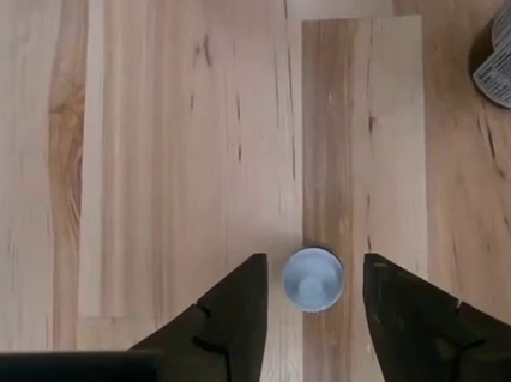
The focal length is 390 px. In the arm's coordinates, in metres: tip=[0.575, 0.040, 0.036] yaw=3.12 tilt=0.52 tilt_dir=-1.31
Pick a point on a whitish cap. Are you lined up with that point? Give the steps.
Whitish cap: pixel (312, 283)
Spot straight below the gripper: (320, 267)
Error right in the image ≈ -0.002 m
Error up in the image ≈ -0.004 m
Image right, in the arm's axes = (cos(yaw), sin(yaw)) = (cos(3.12), sin(3.12)) = (-1.000, 0.022)
Image up, in the arm's axes = (-sin(yaw), cos(yaw)) = (-0.022, -1.000)
Move = error right × image right + error up × image up = -0.002 × (-1.000, 0.022) + (-0.004) × (-0.022, -1.000) = (0.002, 0.004) m
New position = tip + move = (0.575, 0.040) + (0.002, 0.004) = (0.577, 0.044) m
Distance to move = √(0.002² + 0.004²) = 0.004 m
Lined up (within 0.02 m)? 0.004 < 0.02, so yes
